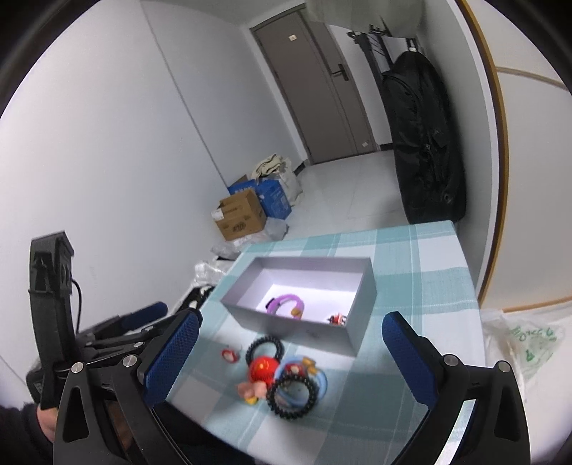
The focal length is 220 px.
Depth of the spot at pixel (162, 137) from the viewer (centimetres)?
100.0 cm
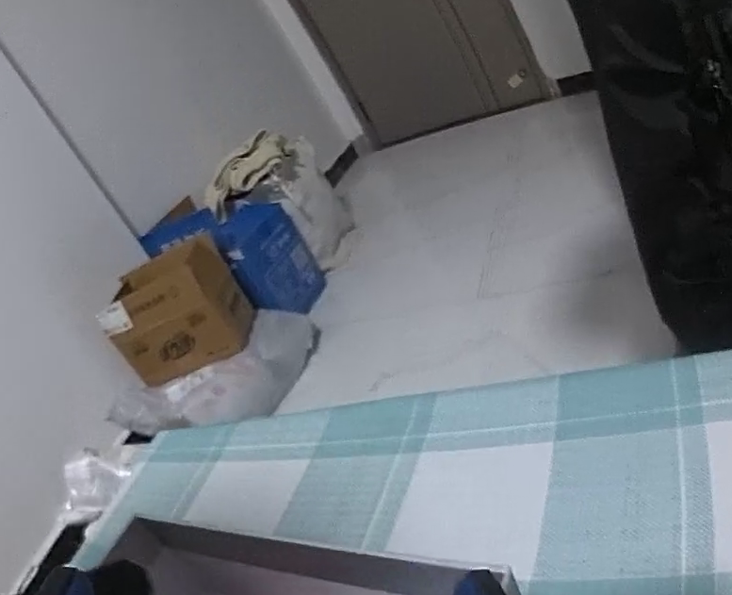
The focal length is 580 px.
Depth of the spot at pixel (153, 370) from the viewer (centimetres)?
119.0 cm
